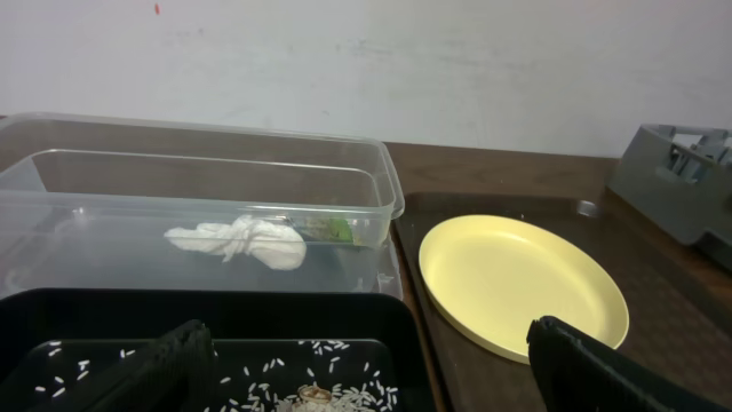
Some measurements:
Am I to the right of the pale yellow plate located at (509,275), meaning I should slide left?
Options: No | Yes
No
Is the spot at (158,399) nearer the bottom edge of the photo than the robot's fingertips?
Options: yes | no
yes
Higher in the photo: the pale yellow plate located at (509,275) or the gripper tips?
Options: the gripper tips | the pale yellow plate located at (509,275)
the pale yellow plate located at (509,275)
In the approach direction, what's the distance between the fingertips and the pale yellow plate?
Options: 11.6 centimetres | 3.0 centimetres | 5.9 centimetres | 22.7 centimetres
22.7 centimetres
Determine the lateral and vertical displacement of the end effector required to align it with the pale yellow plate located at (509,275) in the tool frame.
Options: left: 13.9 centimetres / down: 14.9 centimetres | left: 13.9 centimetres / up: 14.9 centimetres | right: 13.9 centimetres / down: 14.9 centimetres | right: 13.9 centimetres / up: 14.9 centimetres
right: 13.9 centimetres / down: 14.9 centimetres
